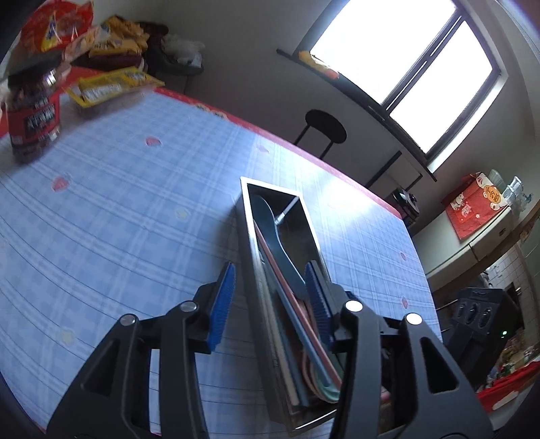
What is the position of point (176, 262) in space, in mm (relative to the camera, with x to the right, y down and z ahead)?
(-94, 46, 191)

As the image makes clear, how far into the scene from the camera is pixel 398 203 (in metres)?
1.16

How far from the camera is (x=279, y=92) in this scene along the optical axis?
100.4 centimetres

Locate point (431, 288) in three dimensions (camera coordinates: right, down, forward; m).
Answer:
(1.556, 0.693, 1.461)

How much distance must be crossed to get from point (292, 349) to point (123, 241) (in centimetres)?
20.3

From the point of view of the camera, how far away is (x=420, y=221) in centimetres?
168.9

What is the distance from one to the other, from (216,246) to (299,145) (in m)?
1.09

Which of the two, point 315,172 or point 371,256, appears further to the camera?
point 315,172

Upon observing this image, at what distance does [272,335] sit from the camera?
0.15 metres

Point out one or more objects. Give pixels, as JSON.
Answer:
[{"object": "tray", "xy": [246, 243]}]

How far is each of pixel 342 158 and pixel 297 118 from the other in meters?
0.42

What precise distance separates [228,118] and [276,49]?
0.77 m

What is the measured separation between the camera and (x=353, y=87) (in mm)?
1029

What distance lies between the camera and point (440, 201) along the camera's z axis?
4.898 ft

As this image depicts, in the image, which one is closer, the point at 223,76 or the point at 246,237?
the point at 246,237

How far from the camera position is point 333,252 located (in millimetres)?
328

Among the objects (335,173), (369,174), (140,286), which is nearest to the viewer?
(140,286)

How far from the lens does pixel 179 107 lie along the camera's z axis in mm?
374
